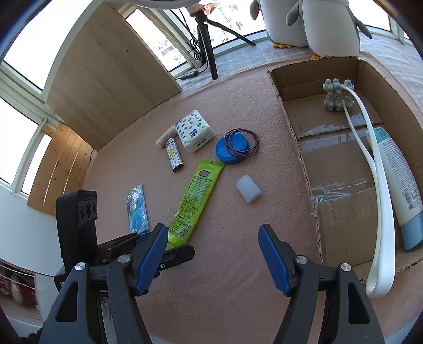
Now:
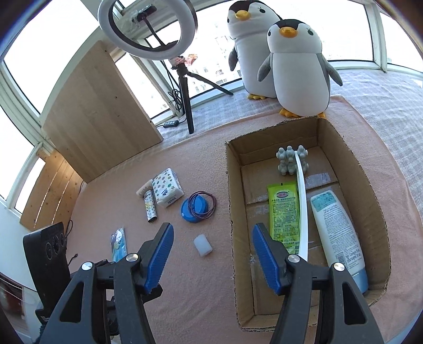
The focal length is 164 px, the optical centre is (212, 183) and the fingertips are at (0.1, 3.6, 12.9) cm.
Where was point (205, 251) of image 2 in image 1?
[252, 195]
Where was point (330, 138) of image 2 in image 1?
[370, 79]
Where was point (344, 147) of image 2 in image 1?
[387, 87]
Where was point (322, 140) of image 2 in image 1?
[361, 82]
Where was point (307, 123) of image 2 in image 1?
[348, 62]
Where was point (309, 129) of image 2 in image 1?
[349, 69]
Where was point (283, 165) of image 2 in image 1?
[330, 98]
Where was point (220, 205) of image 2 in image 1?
[263, 142]
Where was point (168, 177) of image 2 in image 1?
[195, 118]
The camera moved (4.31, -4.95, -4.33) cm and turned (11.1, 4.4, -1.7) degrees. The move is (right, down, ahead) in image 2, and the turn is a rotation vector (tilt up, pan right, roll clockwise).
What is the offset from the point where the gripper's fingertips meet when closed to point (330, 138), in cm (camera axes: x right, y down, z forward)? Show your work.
Match in image 1: (370, 79)
Lens distortion: too large to triangulate
Estimated depth ≈ 19.5 cm
Right of the camera ≈ 18.0 cm
Down from the camera ≈ -6.9 cm
Offset = (right, down, depth) − fingertips = (18.0, -6.9, 19.5) − (0.1, 3.6, 12.9) = (17.9, -10.5, 6.6) cm
Between the fingers? no
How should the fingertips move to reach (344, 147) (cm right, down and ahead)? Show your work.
Match in image 1: (387, 87)
Lens distortion: too large to triangulate
Estimated depth ≈ 16.2 cm
Right of the camera ≈ 17.8 cm
Down from the camera ≈ -4.9 cm
Offset = (right, down, depth) − fingertips = (17.8, -4.9, 16.2) − (0.1, 3.6, 12.9) = (17.7, -8.5, 3.3) cm
Between the fingers? no
